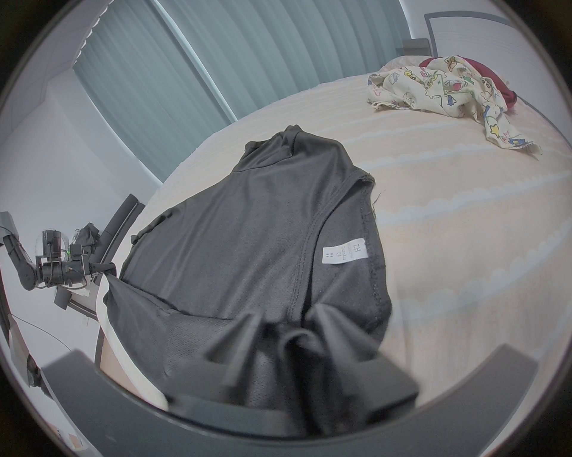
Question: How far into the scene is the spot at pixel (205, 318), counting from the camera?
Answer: Around 10.8 centimetres.

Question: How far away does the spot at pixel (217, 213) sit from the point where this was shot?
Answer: About 22.9 centimetres from the camera.

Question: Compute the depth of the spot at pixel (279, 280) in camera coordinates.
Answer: Around 12.1 centimetres.

